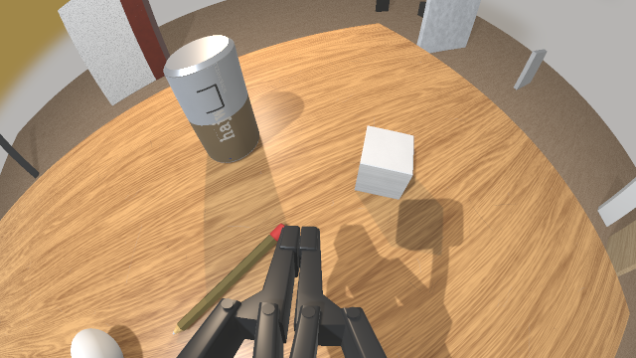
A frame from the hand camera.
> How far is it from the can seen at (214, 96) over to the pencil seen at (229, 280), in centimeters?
The Euclidean distance from the can seen at (214, 96) to the pencil seen at (229, 280) measures 15.1 cm.
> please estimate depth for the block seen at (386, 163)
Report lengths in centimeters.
The block seen at (386, 163) sits 18.8 cm from the camera.
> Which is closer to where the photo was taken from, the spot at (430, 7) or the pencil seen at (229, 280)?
For the spot at (430, 7) versus the pencil seen at (229, 280), closer to the camera is the pencil seen at (229, 280).
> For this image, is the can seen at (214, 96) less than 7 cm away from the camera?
no
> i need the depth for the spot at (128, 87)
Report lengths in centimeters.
Along the camera's viewing axis, the spot at (128, 87) is 160.2 cm out.
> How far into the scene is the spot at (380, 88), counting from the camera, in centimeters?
From the viewpoint of this photo, the spot at (380, 88) is 31.3 cm away.
